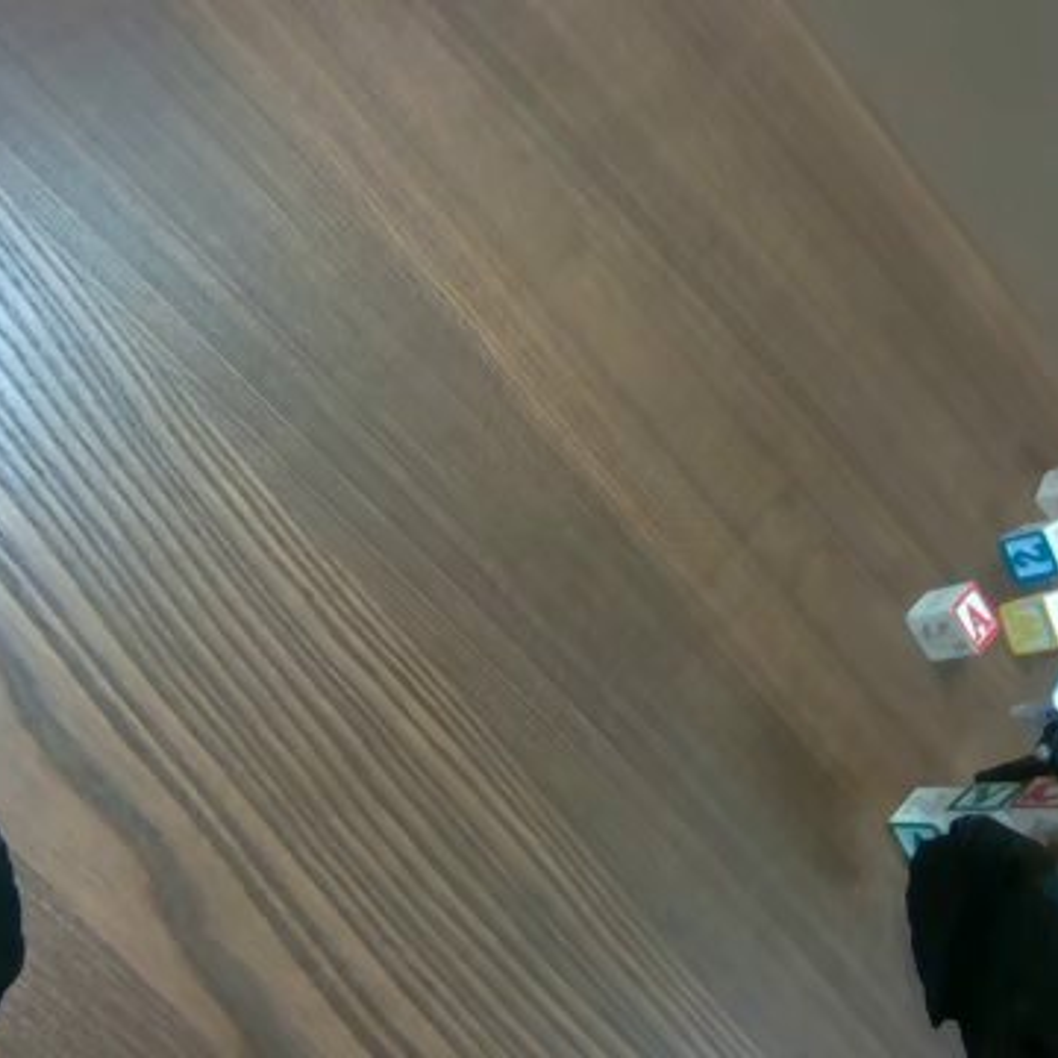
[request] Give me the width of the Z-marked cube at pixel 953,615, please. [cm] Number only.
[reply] 4.0
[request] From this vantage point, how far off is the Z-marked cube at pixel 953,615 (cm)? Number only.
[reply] 50.1
